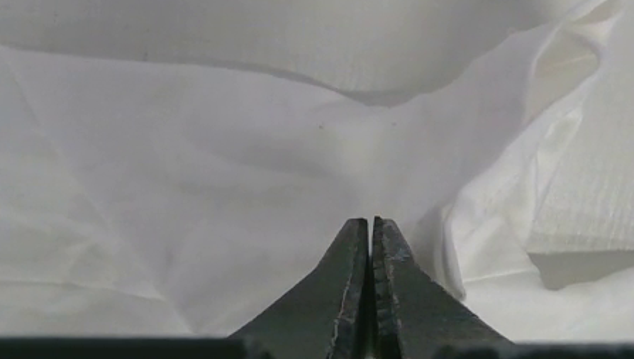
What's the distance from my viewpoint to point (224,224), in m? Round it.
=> The depth is 0.19 m.
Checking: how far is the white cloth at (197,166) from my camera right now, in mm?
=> I'd say 187 mm.
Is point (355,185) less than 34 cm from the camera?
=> yep
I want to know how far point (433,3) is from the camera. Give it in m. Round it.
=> 0.19 m from the camera.
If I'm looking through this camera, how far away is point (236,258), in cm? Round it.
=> Approximately 19 cm.
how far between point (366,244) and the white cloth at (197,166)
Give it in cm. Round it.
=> It comes to 8 cm.
